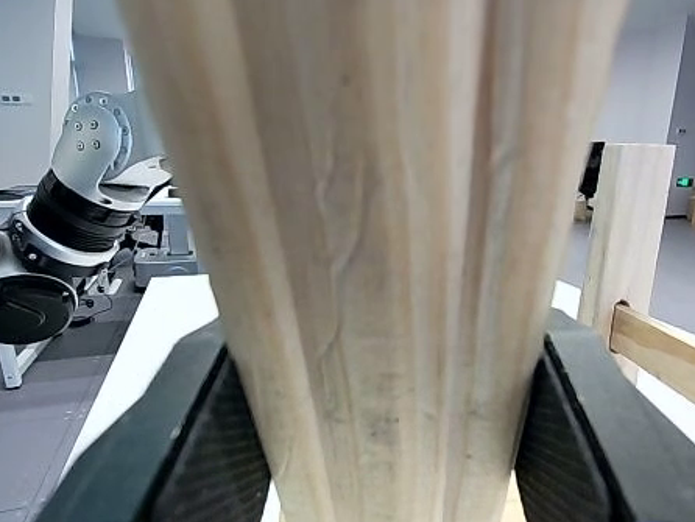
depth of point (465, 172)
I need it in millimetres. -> Point (465, 172) has a depth from the camera of 52 millimetres.
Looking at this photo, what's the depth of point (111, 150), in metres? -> The estimated depth of point (111, 150) from the camera is 0.331 metres.
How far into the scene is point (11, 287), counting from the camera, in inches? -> The depth of point (11, 287) is 15.1 inches.
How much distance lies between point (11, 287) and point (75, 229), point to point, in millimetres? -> The estimated distance from point (75, 229) to point (11, 287) is 72 millimetres.
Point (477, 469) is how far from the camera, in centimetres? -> Along the camera's viewing axis, point (477, 469) is 7.2 centimetres out.
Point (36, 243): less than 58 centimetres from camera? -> Yes.
